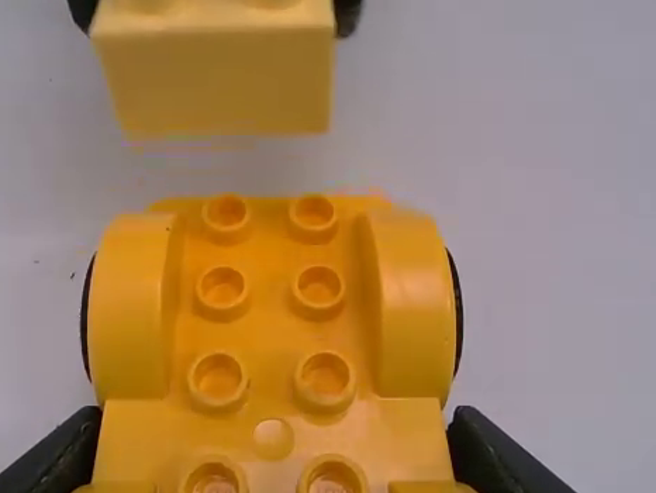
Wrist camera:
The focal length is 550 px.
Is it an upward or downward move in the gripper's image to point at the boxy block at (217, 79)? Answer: Up, as the camera sees it.
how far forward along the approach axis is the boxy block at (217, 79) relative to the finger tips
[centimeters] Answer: The boxy block at (217, 79): 0.7 cm.
